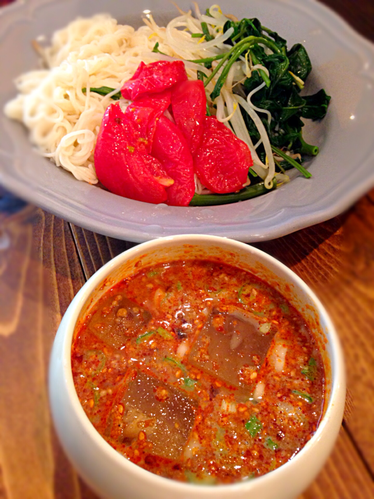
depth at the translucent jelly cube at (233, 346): 0.162 m
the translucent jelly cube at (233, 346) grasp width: 0.031 m
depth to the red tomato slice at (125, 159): 0.265 m
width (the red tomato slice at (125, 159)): 0.030 m
